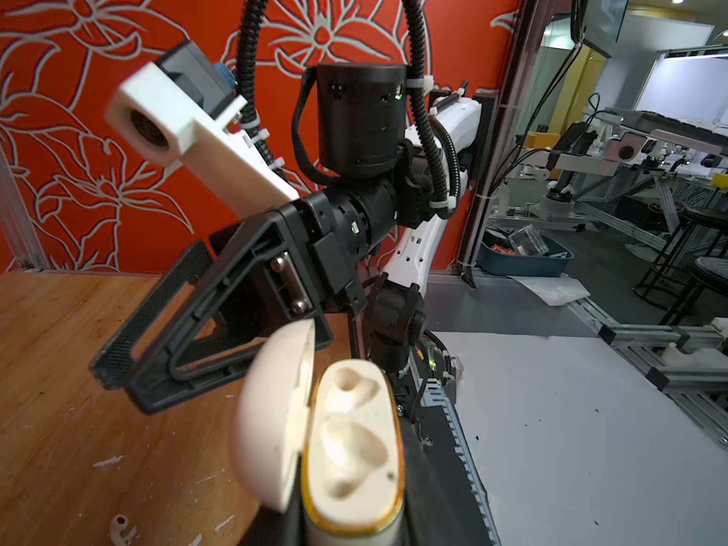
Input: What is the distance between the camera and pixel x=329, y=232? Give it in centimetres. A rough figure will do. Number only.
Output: 16
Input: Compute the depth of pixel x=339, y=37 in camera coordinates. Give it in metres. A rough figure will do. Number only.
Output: 0.56
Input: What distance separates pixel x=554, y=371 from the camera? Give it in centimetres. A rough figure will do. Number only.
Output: 54
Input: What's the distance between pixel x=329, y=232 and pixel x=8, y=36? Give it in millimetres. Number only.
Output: 790
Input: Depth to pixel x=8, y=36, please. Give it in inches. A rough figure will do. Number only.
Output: 20
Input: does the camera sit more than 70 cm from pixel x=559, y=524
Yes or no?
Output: No
